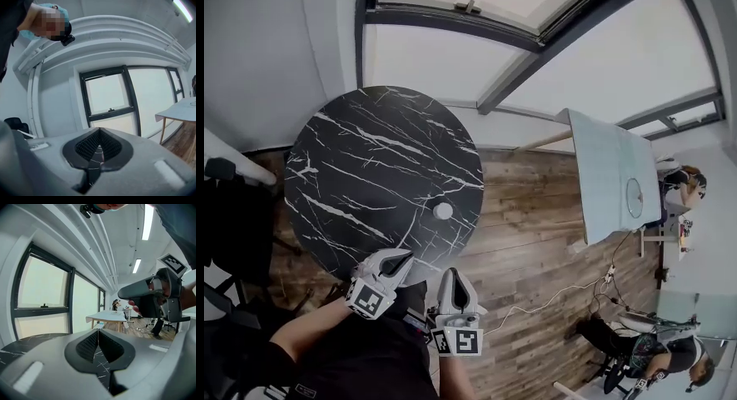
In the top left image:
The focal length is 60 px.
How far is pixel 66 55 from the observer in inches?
31.67

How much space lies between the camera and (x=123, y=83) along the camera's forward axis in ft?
3.63

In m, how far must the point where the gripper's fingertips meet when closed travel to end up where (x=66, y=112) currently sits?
0.80

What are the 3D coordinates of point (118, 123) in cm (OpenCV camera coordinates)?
(38.5, 49.2, 102.4)

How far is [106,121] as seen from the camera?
1038 millimetres

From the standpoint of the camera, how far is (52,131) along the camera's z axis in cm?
73.8

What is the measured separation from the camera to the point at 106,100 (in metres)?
1.10

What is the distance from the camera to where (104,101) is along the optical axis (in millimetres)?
1104

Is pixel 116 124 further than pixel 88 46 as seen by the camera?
Yes

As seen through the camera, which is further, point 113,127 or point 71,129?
point 113,127

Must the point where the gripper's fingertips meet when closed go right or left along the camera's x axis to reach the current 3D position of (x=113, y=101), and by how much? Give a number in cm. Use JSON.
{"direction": "right", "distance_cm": 29.6}

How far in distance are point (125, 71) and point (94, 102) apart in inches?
34.15

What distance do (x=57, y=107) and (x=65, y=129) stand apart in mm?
361

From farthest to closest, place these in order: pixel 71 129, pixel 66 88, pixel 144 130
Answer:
pixel 144 130 → pixel 66 88 → pixel 71 129

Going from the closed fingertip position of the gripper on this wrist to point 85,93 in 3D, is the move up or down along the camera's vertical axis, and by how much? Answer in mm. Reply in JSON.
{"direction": "up", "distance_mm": 143}

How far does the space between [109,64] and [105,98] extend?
0.65 meters

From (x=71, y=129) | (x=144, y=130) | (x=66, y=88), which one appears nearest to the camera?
(x=71, y=129)

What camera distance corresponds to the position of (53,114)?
2.513 feet

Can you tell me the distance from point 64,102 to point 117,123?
995 mm

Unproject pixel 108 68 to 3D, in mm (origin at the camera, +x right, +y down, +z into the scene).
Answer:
(202, -595, 1089)

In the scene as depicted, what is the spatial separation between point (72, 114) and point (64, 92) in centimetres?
33.9

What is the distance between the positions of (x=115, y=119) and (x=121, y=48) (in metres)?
1.34

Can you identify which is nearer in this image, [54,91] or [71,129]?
[71,129]

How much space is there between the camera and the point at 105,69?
42.98 inches

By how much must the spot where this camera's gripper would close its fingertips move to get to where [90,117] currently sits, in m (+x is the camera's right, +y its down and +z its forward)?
(-0.141, 0.303, 0.907)

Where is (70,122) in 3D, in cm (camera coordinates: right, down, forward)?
(-38.5, 33.9, 73.7)

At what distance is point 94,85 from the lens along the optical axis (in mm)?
1130
